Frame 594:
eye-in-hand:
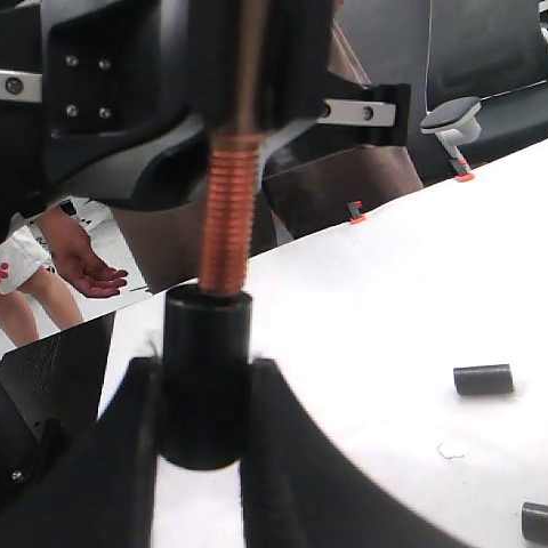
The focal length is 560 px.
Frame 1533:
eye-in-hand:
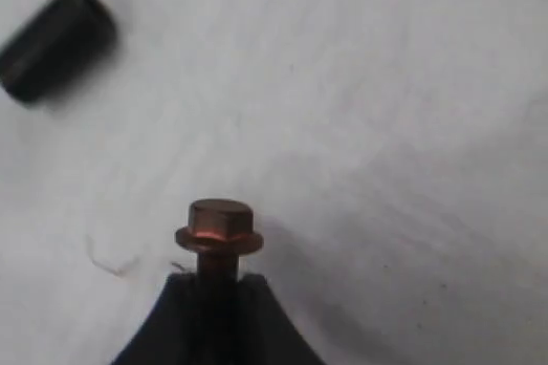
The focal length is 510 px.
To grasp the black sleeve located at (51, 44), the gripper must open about 0.02 meters.
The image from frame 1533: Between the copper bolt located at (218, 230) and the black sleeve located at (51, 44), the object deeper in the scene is the black sleeve.
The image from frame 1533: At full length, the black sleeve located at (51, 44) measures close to 0.04 meters.
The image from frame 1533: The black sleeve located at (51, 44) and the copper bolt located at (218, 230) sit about 0.07 meters from each other.
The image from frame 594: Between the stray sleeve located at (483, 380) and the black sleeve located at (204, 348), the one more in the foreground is the black sleeve.
